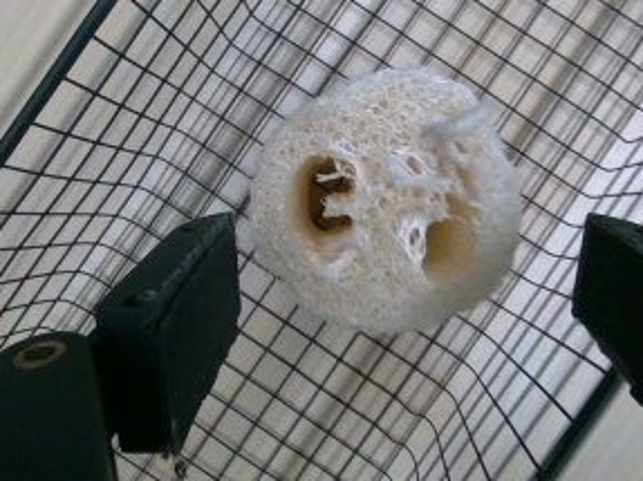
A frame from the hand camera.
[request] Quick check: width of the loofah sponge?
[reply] 2.3 inches
